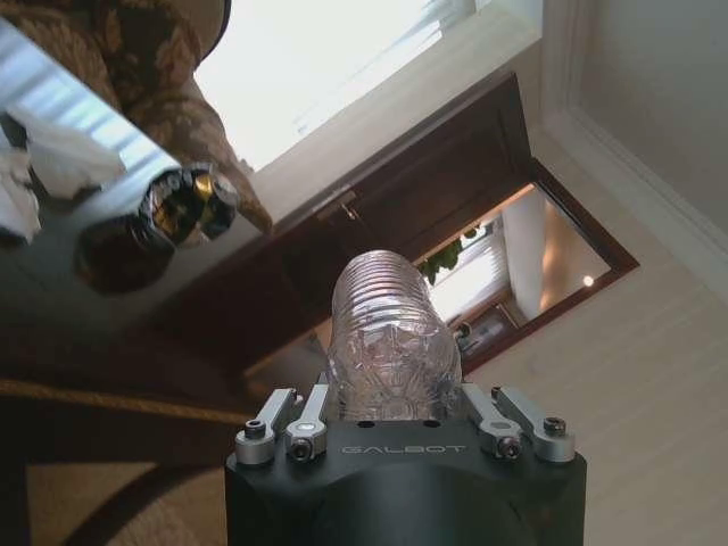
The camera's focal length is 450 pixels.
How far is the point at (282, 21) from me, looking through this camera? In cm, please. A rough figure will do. It's roughly 249 cm from the lens.
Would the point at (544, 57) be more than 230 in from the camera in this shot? no
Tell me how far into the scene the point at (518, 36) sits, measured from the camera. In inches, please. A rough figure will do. Close to 91 in.
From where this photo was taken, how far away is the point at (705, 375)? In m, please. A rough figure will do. Somewhere near 2.09 m.
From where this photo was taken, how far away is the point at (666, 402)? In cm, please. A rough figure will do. Approximately 211 cm.
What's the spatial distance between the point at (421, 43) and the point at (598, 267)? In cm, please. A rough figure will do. Best guess: 188 cm.
